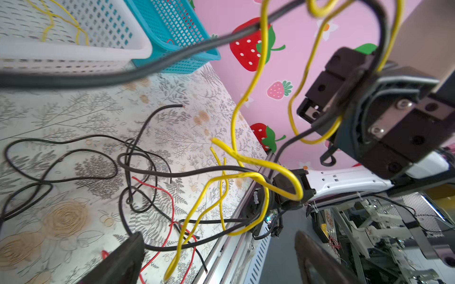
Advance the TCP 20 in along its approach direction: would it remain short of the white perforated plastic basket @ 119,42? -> no
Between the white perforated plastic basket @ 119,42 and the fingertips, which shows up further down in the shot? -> The fingertips are further down in the shot.
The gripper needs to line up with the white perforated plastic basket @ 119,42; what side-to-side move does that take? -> Roughly 17.3 cm left for the white perforated plastic basket @ 119,42.
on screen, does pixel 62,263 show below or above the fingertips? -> Pixel 62,263 appears below the fingertips in the image.
